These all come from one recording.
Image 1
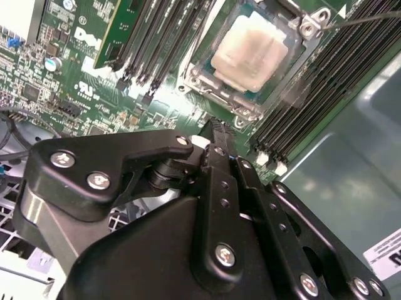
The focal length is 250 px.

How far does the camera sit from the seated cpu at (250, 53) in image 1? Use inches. 6.7
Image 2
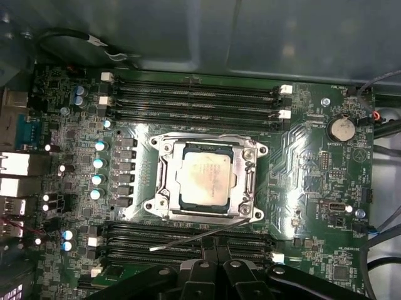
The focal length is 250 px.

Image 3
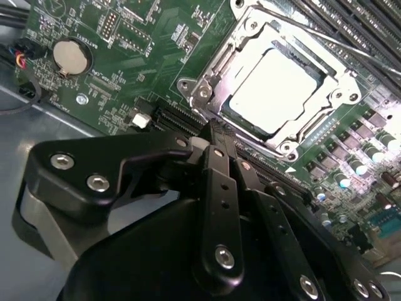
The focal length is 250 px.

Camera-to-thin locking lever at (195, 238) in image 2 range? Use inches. 8.2
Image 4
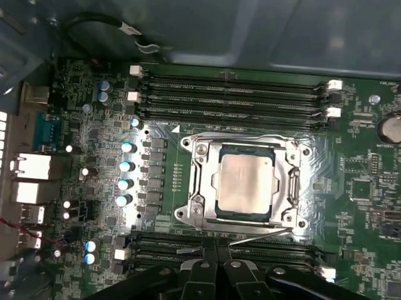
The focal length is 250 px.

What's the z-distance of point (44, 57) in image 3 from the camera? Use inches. 6.0
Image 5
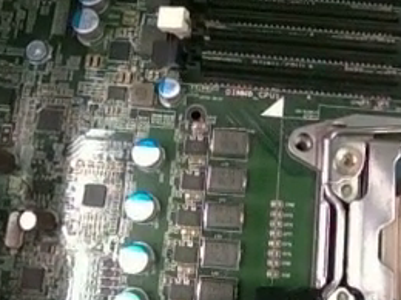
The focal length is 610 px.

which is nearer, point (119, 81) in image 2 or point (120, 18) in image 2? point (120, 18) in image 2
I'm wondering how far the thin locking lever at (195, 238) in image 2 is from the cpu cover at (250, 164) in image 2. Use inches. 3.0
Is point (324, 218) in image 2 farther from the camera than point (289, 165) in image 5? yes
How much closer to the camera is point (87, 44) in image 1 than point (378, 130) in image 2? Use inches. 1.8
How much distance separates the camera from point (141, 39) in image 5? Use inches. 7.4
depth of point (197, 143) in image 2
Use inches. 8.3
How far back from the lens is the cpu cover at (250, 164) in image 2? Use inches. 8.2
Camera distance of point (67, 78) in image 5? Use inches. 7.3
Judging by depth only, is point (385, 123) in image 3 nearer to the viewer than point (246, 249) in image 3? no
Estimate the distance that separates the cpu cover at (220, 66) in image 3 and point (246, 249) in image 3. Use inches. 4.2
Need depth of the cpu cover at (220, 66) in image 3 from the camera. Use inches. 5.8
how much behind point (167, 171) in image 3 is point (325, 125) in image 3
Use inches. 2.5
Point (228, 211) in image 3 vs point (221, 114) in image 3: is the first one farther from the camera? no
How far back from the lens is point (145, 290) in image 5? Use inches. 6.9
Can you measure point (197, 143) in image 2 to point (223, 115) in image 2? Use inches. 1.3
